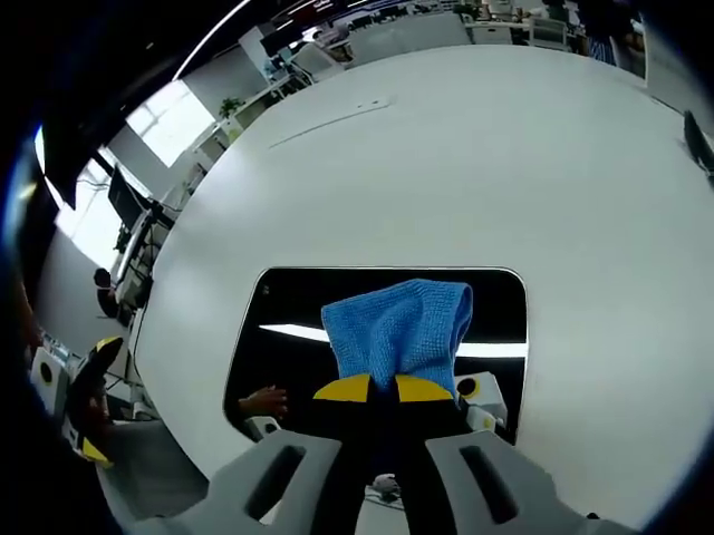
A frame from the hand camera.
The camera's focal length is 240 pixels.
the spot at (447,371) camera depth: 10.4 cm
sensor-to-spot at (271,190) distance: 31.3 cm
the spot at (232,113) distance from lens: 311.9 cm
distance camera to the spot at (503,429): 9.2 cm
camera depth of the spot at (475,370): 11.7 cm
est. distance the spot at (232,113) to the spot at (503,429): 509.6 cm
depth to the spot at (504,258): 14.5 cm
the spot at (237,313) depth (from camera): 21.9 cm
